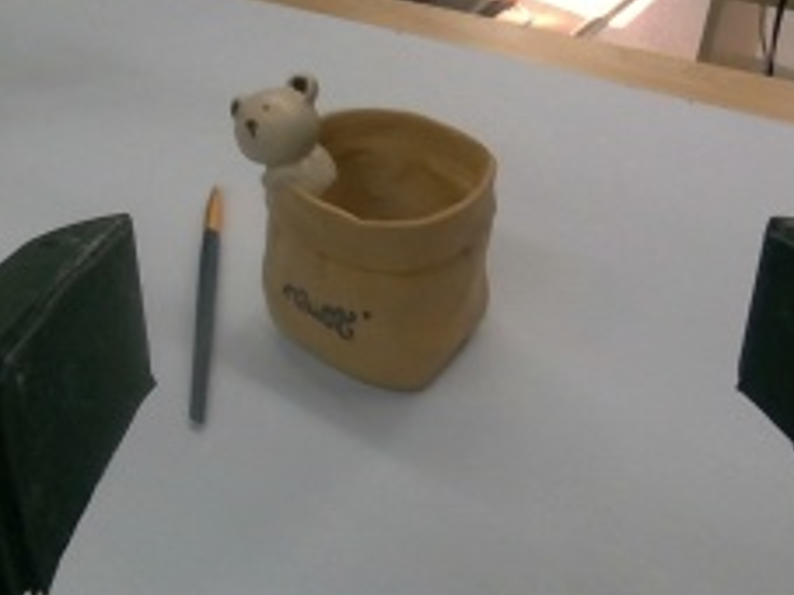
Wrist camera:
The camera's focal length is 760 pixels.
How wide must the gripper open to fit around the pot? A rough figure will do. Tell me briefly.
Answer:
About 77 millimeters.
